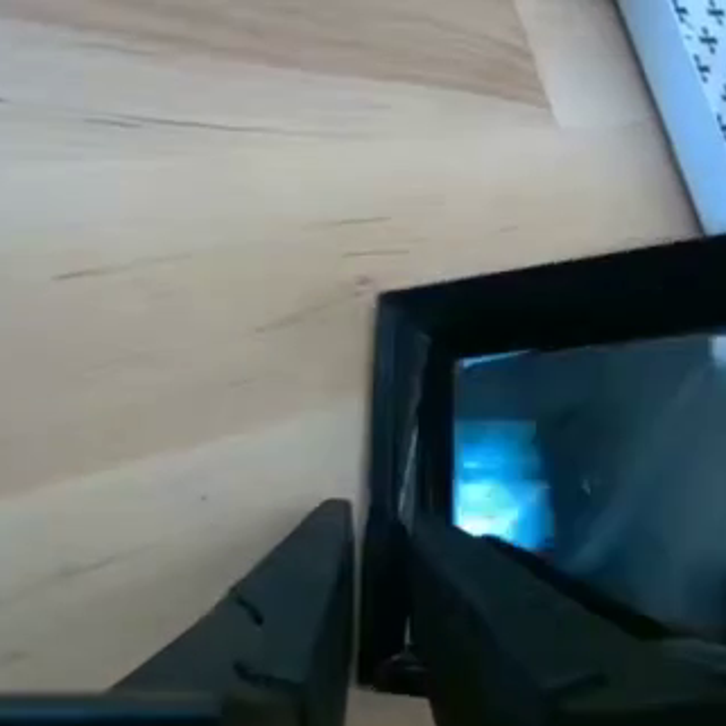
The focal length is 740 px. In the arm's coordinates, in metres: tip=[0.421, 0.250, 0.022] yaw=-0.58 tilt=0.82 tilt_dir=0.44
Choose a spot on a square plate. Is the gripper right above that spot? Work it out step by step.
Square plate: at (623, 485)
Going straight down, the gripper lands at: (374, 541)
Offset right in the image ≈ 0.022 m
Offset up in the image ≈ 0.005 m
Image right, in the arm's axes = (cos(yaw), sin(yaw)) = (cos(-0.58), sin(-0.58)) = (0.836, -0.548)
Image up, in the arm's axes = (-sin(yaw), cos(yaw)) = (0.548, 0.836)
Move = offset right · image right + offset up · image up = 0.022 · (0.836, -0.548) + 0.005 · (0.548, 0.836) = (0.021, -0.008) m
Target = tip + move = (0.421, 0.250) + (0.021, -0.008) = (0.442, 0.242) m
Distance to move = √(0.021² + (-0.008)²) = 0.022 m
Lined up (within 0.02 m)? 0.022 ≥ 0.02, so no
